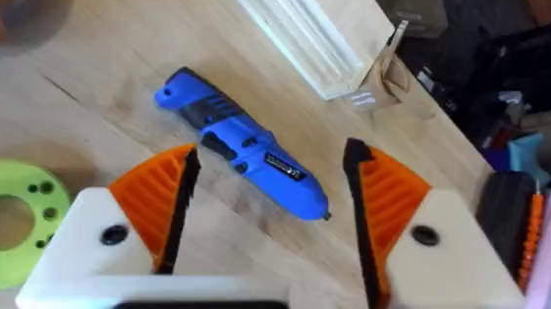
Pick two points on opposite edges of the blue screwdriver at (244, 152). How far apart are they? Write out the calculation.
True span ≈ 5.0 cm
Opposite edges: (232, 167), (264, 128)
Apparent span = √((264 − 232)² + (167 − 128)²) = 50 px
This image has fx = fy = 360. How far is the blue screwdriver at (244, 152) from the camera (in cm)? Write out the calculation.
Depth = focal length × true span / apparent span = 360 × 5.0 / 50 = 36.0 cm
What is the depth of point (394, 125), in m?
0.531
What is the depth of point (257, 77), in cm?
41.4
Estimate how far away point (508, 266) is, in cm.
50.8
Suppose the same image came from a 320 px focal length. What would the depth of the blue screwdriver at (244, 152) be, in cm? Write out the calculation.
Depth = focal length × true span / apparent span = 320 × 5.0 / 50 = 32.0 cm
